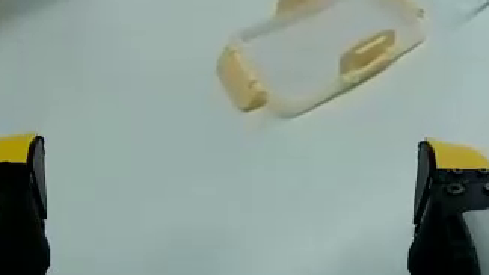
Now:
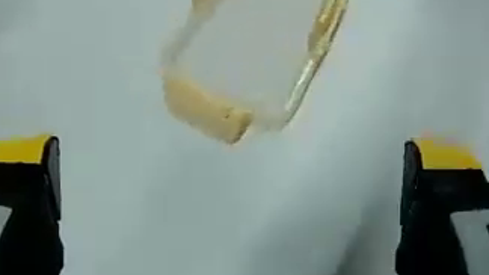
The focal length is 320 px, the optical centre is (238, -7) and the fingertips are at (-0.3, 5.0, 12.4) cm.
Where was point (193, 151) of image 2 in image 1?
[213, 107]
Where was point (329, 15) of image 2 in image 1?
[368, 53]
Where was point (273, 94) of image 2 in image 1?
[295, 91]
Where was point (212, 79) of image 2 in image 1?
[258, 61]
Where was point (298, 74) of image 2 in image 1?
[323, 86]
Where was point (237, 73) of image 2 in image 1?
[279, 66]
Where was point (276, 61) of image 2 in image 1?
[313, 71]
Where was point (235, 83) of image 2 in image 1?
[272, 71]
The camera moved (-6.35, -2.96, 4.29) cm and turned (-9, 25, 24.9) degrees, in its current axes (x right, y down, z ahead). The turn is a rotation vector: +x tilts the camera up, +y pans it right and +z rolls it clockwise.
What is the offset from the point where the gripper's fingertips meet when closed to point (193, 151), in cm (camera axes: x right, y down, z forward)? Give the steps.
In image 1: (213, 107)
Lens distortion: significant, but it mostly cancels in the depth
Corrected for the turn = (213, 107) rotated by (9, -25, -24.9) degrees = (113, 93)
Shift in x = 113 - 193 = -80 px
Pixels from centre = 113 - 238 = -125 px
Depth = (focal length * move right - pixels from centre * move ahead) / shift = (320 * (-6.35) - (-125) * 4.29) / (-80) = (-2032 - (-536.25)) / (-80) = -1495.75 / (-80) = 18.7 cm
Right of the camera: about -2.9 cm
Down from the camera: about 10.2 cm
From the fingertips = (right, down, depth) - fingertips = (-2.9, 10.2, 18.7) - (-0.3, 5.0, 12.4) = (-2.6, 5.2, 6.3) cm
Is that point where the fingertips would close? no
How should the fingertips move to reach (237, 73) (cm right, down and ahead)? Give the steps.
In image 1: (279, 66)
Lens distortion: small
Corrected for the turn = (279, 66) rotated by (9, -25, -24.9) degrees = (158, 23)
Shift in x = 158 - 237 = -79 px
Pixels from centre = 158 - 238 = -80 px
Depth = (focal length * move right - pixels from centre * move ahead) / shift = (320 * (-6.35) - (-80) * 4.29) / (-79) = (-2032 - (-343.2)) / (-79) = -1688.8 / (-79) = 21.4 cm
Right of the camera = (x - centre x) * depth / focal length = (237 - 238) * 21.4 / 320 = -0.1 cm
Down from the camera = (y - centre y) * depth / focal length = (73 - (-7)) * 21.4 / 320 = 5.3 cm
From the fingertips = (right, down, depth) - fingertips = (-0.1, 5.3, 21.4) - (-0.3, 5.0, 12.4) = (0.2, 0.3, 9.0) cm
Is that point where the fingertips would close? no
